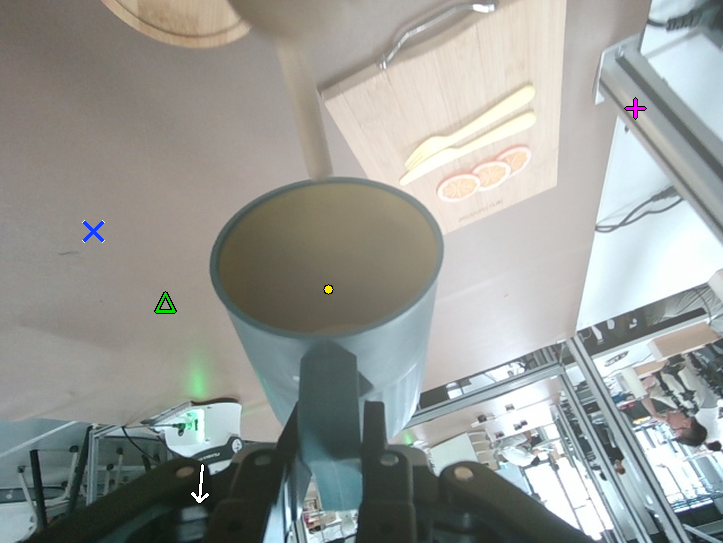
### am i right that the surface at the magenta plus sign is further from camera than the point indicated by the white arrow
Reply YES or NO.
YES

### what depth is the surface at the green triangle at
About 666 millimeters

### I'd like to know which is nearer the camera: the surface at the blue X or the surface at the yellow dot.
The surface at the yellow dot

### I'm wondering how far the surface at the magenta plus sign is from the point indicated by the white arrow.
About 536 millimeters

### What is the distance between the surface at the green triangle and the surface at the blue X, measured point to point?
About 190 millimeters

